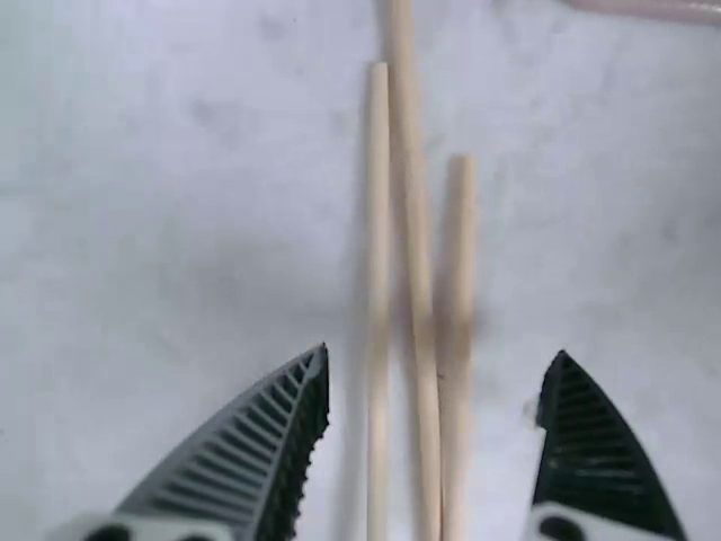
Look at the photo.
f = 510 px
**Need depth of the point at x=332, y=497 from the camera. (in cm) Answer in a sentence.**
Measured from the camera, the point at x=332, y=497 is 15 cm away.

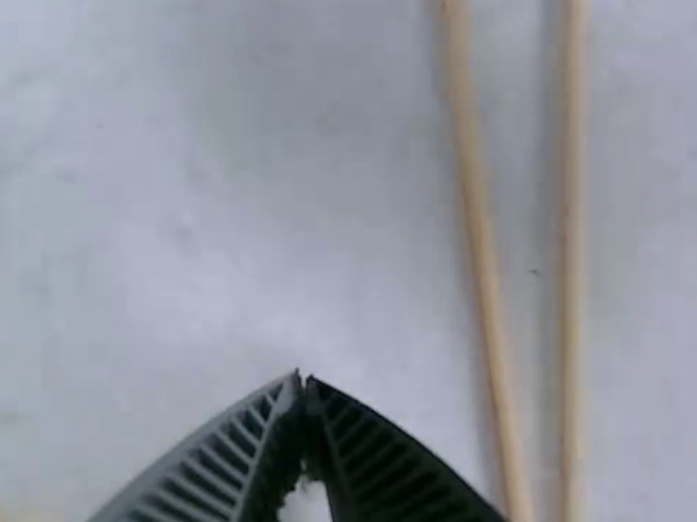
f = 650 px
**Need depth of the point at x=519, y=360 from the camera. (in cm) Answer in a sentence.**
Measured from the camera, the point at x=519, y=360 is 13 cm away.

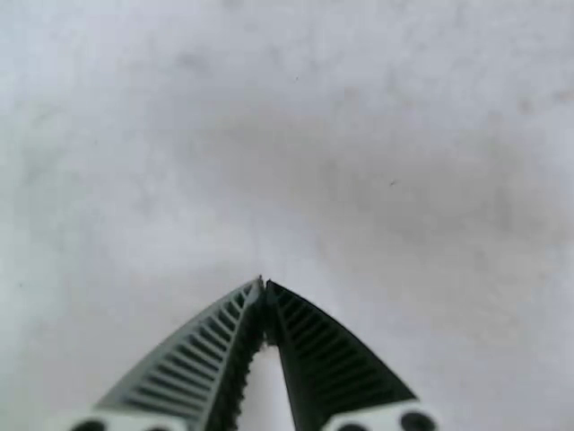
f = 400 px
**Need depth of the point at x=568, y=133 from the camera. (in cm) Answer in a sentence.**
Measured from the camera, the point at x=568, y=133 is 14 cm away.

